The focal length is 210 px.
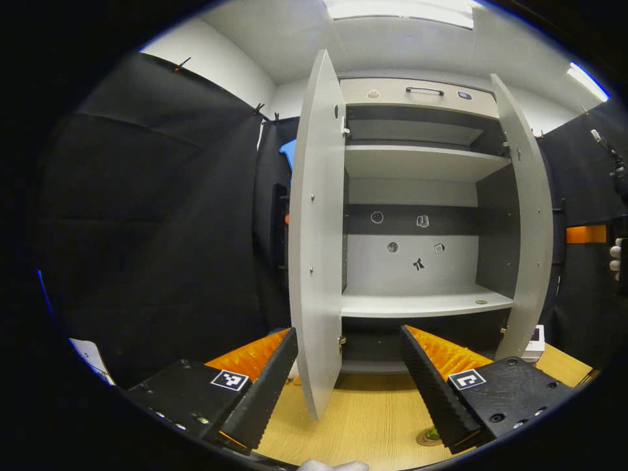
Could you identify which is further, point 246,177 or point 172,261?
point 246,177

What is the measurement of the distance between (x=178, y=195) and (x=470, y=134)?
42.68 inches

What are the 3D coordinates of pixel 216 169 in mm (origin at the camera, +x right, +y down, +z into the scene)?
(-451, -335, 835)

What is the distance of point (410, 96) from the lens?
401mm

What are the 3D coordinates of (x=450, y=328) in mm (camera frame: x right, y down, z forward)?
(464, 376, 552)

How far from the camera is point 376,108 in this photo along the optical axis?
0.454 metres

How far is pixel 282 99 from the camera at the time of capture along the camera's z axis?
1457 mm

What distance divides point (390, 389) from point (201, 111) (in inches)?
52.96

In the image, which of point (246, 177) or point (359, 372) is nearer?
point (359, 372)

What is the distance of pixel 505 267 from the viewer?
0.385 metres

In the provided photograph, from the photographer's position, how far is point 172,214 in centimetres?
67.4

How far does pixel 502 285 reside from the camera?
0.390 metres

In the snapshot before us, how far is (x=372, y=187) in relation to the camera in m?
0.690

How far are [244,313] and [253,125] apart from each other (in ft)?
3.758

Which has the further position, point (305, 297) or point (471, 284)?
point (471, 284)

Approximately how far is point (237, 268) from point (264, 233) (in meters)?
0.250

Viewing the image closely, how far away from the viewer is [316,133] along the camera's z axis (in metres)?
0.249

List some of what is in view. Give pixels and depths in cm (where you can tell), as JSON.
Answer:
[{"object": "round coaster", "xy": [427, 438]}, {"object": "cabinet", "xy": [418, 98], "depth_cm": 39.5}, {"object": "wooden table", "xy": [363, 418]}, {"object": "shelves", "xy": [422, 301], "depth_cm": 46.9}]
